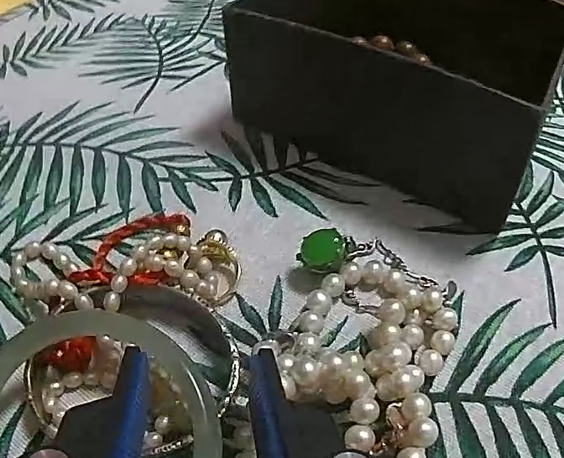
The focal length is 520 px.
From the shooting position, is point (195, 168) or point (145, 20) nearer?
point (195, 168)

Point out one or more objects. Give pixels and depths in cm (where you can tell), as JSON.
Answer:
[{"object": "red cord bracelet", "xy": [118, 252]}, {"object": "open black box", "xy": [378, 109], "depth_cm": 18.1}, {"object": "green pendant", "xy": [324, 249], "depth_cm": 16.2}, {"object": "pale jade bangle", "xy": [1, 386]}]

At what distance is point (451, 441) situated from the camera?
0.428 feet

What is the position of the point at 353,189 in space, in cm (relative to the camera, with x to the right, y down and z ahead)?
(2.8, -1.5, 20.1)

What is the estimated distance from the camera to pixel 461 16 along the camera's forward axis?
0.828ft

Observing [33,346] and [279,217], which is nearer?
[33,346]

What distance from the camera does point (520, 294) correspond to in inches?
6.53

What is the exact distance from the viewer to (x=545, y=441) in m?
0.129

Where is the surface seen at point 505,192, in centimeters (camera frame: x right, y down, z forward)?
(7.9, -1.3, 16.9)

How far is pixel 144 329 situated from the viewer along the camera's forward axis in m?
0.125

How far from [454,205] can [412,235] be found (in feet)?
0.067

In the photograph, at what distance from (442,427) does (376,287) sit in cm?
5.2

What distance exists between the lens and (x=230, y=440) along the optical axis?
12.6 cm

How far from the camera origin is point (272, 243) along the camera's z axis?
0.181 m

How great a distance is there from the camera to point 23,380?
129 mm

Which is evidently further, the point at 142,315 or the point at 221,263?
the point at 221,263

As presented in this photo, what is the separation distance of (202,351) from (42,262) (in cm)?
7.1

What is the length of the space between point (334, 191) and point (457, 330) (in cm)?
7.3
